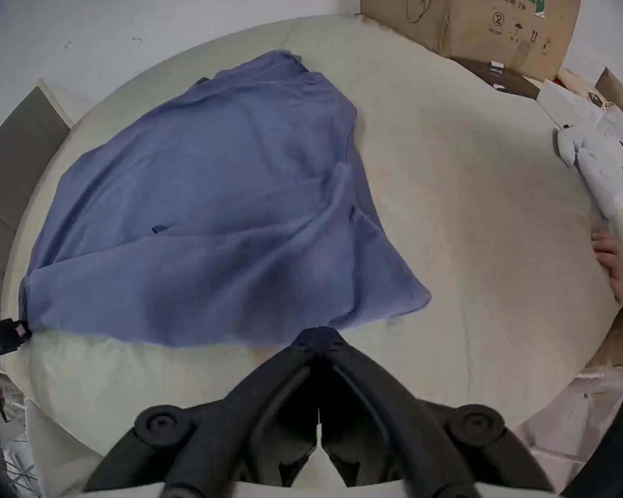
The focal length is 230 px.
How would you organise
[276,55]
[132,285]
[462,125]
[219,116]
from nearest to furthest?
[132,285], [462,125], [219,116], [276,55]

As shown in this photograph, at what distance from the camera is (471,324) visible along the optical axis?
0.442ft

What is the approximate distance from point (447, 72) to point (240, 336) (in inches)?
20.16

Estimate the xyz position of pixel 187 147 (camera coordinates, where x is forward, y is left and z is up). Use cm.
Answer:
(24.5, 16.1, 12.8)

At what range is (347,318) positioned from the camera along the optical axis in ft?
0.488

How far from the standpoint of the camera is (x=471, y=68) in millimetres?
302

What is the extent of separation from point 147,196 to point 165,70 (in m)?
0.639

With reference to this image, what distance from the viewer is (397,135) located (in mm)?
215

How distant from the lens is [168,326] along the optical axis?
153mm

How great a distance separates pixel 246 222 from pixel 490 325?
211 mm

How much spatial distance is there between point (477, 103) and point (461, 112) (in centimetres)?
6.3

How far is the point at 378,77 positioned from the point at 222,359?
403mm

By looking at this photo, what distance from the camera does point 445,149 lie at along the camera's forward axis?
0.666 feet

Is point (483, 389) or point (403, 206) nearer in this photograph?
point (483, 389)

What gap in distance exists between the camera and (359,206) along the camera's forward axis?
179 millimetres

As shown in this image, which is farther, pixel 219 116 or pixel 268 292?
pixel 219 116

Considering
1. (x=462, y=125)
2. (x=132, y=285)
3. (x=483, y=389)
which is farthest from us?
(x=462, y=125)

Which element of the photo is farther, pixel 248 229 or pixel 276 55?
pixel 276 55

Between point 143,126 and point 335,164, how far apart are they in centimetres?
38.4

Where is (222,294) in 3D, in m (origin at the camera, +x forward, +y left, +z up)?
(0.153, 0.063, -0.033)

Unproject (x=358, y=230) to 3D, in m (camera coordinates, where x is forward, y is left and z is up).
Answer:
(0.172, -0.036, 0.014)

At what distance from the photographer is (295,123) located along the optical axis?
23.5 centimetres

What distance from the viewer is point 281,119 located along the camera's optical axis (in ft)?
0.791
